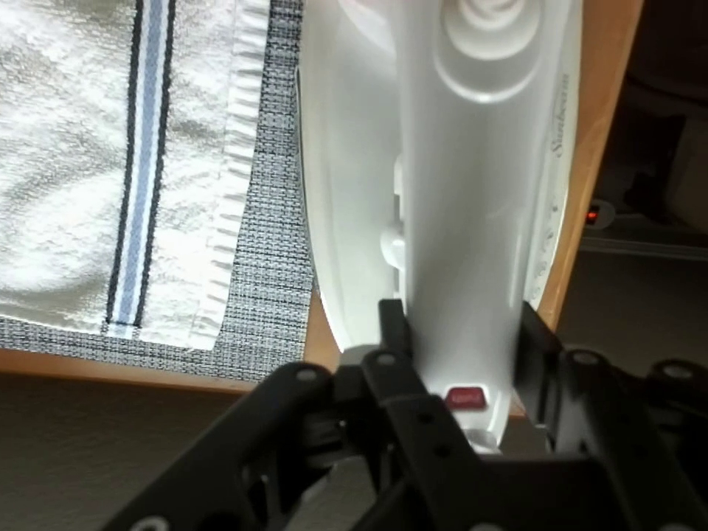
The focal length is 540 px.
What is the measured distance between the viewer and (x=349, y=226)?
0.212 metres

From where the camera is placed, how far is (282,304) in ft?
0.935

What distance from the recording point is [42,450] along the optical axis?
0.322 m

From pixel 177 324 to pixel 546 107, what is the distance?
0.226 meters

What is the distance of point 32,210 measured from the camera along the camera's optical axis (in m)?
0.264

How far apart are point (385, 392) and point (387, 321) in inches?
1.58

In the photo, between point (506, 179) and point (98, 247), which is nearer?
point (506, 179)

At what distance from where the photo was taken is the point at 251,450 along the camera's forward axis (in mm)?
95

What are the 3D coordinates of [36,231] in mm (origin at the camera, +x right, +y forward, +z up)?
(-157, 269, 17)

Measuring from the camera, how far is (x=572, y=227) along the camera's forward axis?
0.880 feet

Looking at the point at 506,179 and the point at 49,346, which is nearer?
the point at 506,179

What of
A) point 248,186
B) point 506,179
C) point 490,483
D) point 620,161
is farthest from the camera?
point 620,161

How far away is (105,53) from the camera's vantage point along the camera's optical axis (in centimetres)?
23.4

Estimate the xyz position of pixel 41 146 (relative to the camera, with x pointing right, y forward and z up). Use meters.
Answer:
(-0.145, 0.252, 0.055)

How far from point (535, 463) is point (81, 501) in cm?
33.3

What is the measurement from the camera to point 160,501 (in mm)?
84

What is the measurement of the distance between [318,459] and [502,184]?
7.7cm

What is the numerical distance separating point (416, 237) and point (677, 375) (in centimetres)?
6.7

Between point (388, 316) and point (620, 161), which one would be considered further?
point (620, 161)

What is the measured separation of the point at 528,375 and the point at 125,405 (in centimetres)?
25.1

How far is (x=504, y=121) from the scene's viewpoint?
12.5 cm

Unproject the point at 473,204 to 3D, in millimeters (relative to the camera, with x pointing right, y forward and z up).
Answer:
(30, 134, 15)

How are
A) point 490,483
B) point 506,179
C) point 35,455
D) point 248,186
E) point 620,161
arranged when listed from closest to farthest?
point 490,483 < point 506,179 < point 248,186 < point 35,455 < point 620,161
